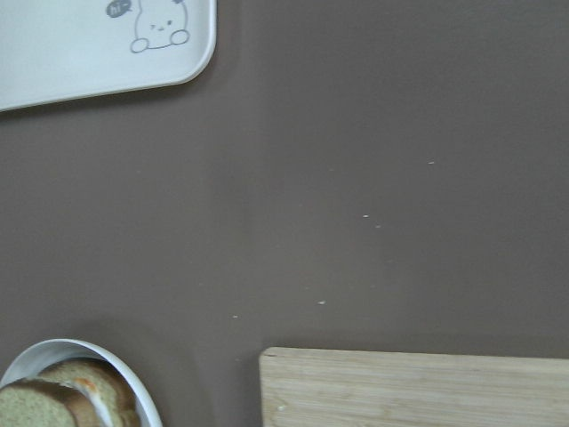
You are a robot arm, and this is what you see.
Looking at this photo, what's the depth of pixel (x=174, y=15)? About 34.5 cm
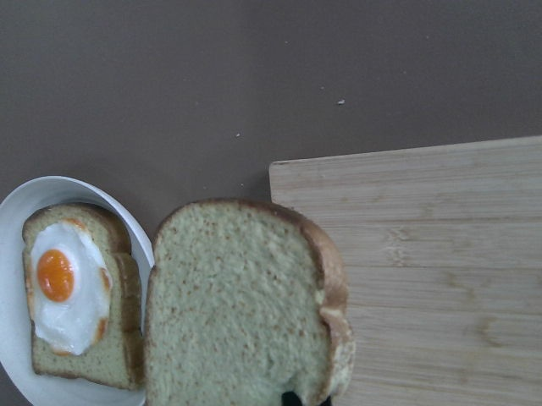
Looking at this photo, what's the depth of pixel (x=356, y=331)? About 22.2 cm
